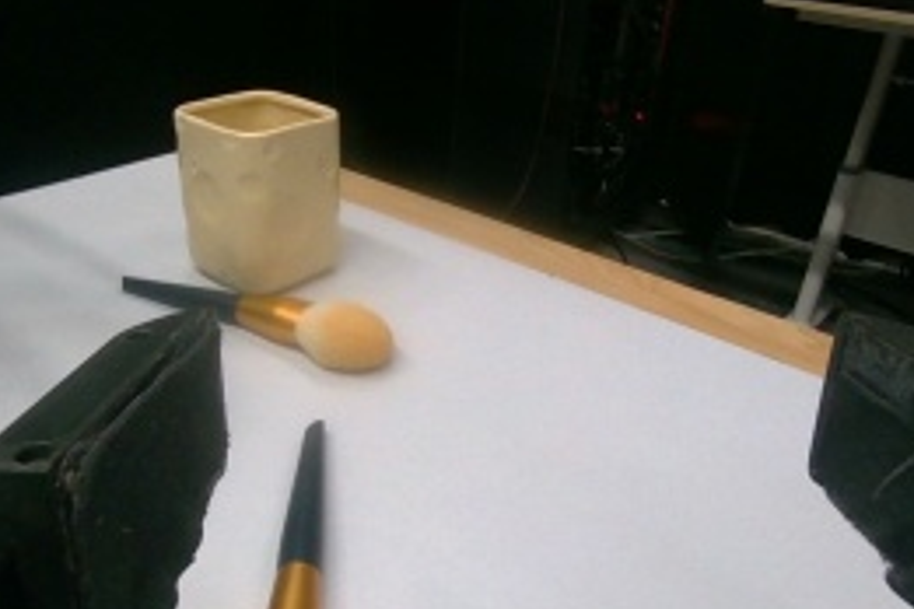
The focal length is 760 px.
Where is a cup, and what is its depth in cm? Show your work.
Position in the image: (239, 180)
Endpoints: (183, 192), (337, 192)
Size in pixels = 337 − 183 = 154 px
Actual size ≈ 9.5 cm
Depth = focal length × actual size ÷ size in pixels = 760 × 9.5 ÷ 154 = 46.9 cm
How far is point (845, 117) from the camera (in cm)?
188.8
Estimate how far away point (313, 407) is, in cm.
39.4
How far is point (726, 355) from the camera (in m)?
0.460
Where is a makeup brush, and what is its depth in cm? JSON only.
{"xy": [337, 330], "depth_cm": 41.2}
